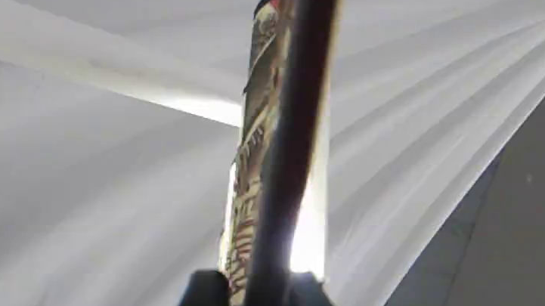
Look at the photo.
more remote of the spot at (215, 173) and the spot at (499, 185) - The spot at (499, 185).
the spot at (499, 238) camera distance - 3.7 meters.
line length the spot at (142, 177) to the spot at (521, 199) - 2.8 meters.
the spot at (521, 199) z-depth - 3.6 meters.
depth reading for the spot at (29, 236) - 1.2 meters.
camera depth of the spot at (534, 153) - 3.5 meters.
